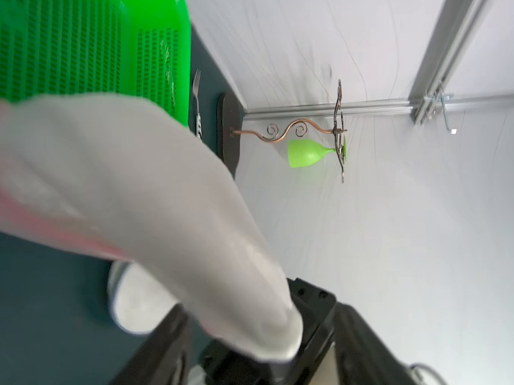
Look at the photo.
Question: Would a move to the left bring the gripper in line with the green basket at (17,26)? Return a boolean.
Answer: True

Question: How far forward must the end effector still travel before its fingertips draw level with the green basket? A rough figure will do.
Answer: 10 inches.

